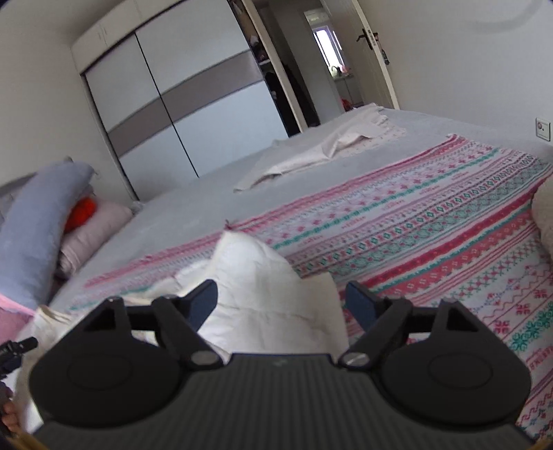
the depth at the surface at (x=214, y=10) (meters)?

About 1.54 m.

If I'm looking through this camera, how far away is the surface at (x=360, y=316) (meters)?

About 0.11 m.

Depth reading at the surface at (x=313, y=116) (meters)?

About 3.30 m.

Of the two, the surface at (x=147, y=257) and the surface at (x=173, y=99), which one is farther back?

The surface at (x=173, y=99).

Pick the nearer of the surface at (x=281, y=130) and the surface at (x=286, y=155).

The surface at (x=286, y=155).

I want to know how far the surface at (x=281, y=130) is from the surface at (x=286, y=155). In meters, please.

About 1.21 m.

